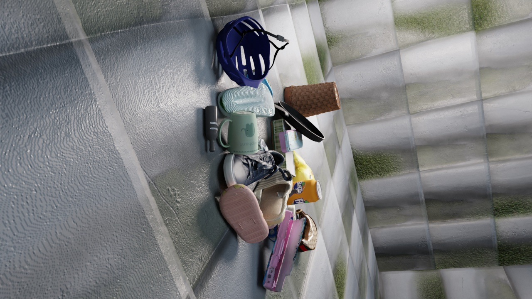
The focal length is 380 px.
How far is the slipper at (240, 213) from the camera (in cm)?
97.3
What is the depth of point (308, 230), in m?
1.424
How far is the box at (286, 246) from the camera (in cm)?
111.8
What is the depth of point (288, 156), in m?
1.374
